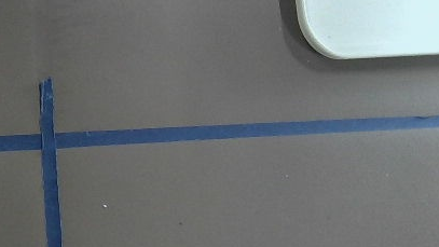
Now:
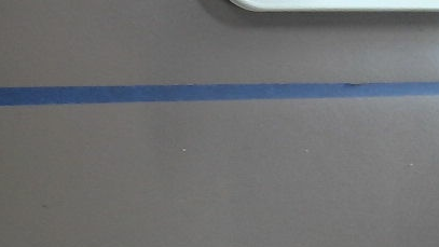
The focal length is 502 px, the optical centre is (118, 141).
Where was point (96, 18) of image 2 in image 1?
[213, 71]
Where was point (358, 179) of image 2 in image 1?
[432, 198]
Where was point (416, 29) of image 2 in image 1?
out of view
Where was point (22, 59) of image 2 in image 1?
[158, 106]
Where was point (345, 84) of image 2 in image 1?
[416, 117]
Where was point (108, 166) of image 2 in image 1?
[227, 190]
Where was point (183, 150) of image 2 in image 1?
[286, 176]
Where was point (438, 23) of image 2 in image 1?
out of view
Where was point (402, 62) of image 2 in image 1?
out of view
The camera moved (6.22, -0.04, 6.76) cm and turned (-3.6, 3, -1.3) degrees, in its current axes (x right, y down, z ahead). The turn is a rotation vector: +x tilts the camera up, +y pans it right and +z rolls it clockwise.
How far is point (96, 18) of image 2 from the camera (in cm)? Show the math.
In image 1: (213, 71)
Lens distortion: small
With the camera's turn undone = (213, 71) rotated by (3.6, -3, 1.3) degrees = (189, 41)
Parallax in x = 189 - 96 = 93 px
Pixels from centre = 189 - 118 = 71 px
Depth = (focal length × move right - pixels from centre × move ahead) / parallax = (502 × 6.22 - 71 × 6.76) / 93 = (3122.44 - 479.96) / 93 = 2642.48 / 93 = 28.4 cm
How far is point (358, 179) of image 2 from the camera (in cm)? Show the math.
In image 1: (432, 198)
Lens distortion: small
With the camera's turn undone = (432, 198) rotated by (3.6, -3, 1.3) degrees = (394, 172)
Parallax in x = 394 - 358 = 36 px
Pixels from centre = 394 - 118 = 276 px
Depth = (focal length × move right - pixels from centre × move ahead) / parallax = (502 × 6.22 - 276 × 6.76) / 36 = (3122.44 - 1865.76) / 36 = 1256.68 / 36 = 34.9 cm
